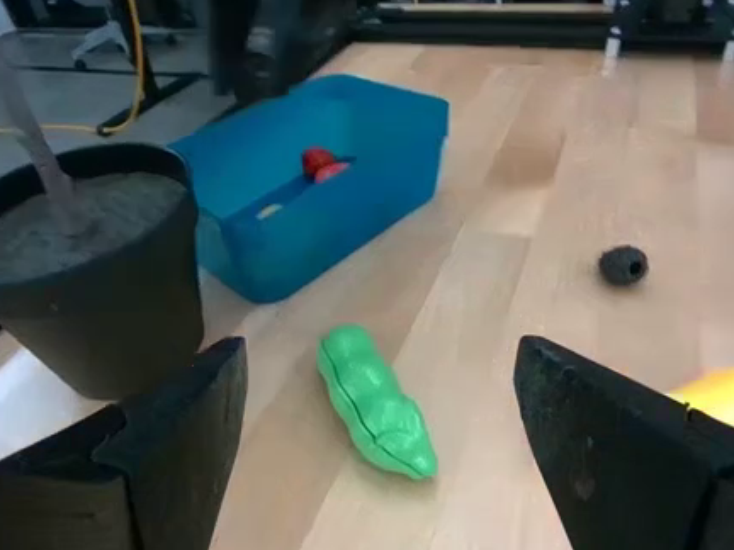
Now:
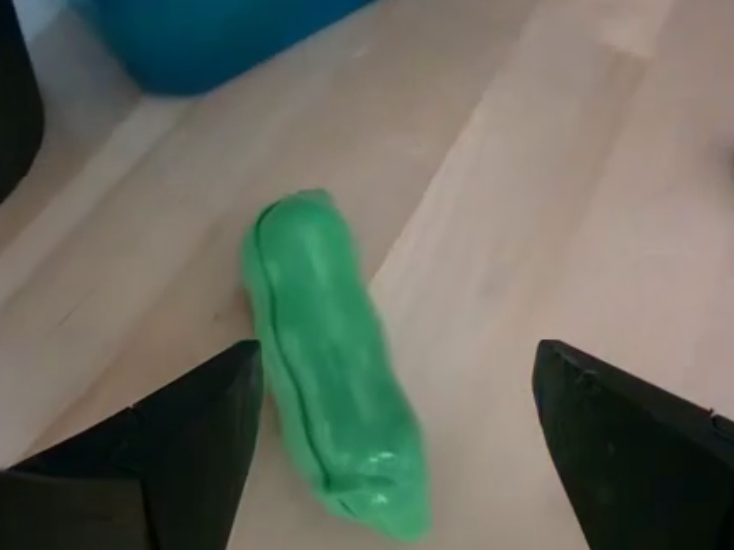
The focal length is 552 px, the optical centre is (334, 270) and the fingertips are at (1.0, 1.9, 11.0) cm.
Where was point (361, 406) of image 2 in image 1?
[386, 404]
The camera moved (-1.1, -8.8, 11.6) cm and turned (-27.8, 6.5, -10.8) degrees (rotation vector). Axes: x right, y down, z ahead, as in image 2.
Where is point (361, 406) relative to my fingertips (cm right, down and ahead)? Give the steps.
Same point in image 1: (386, 404)
Lens distortion: small
Without the rotation = (386, 404) rotated by (27.8, -6.5, 10.8) degrees = (322, 134)
Parallax in y = 134 - 406 = -272 px
Pixels from centre = 134 - 270 = -136 px
Depth = (focal length * move down - pixels from centre * move ahead) / parallax = (552 * (-8.8) - (-136) * 11.6) / (-272) = (-4857.6 - (-1577.6)) / (-272) = -3280 / (-272) = 12.1 cm
Right of the camera = (x - centre x) * depth / focal length = (361 - 334) * 12.1 / 552 = 0.6 cm
Down from the camera = (y - centre y) * depth / focal length = (406 - 270) * 12.1 / 552 = 3.0 cm
From the fingertips = (right, down, depth) - fingertips = (0.6, 3.0, 12.1) - (1.0, 1.9, 11.0) = (-0.4, 1.1, 1.1) cm
Would the fingertips close on that exact spot? maybe
